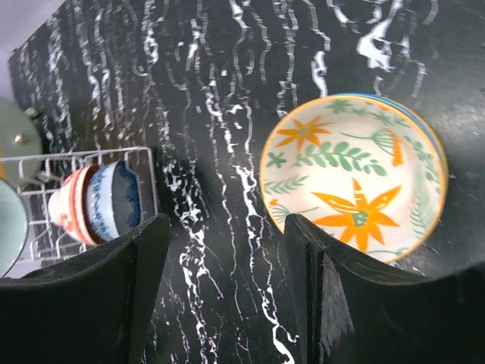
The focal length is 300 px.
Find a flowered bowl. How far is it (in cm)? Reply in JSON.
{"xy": [349, 163], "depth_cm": 23.8}
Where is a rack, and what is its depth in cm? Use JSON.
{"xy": [49, 246], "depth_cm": 72.7}
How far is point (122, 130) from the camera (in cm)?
50.0
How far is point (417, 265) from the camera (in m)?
0.260
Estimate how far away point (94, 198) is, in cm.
35.9
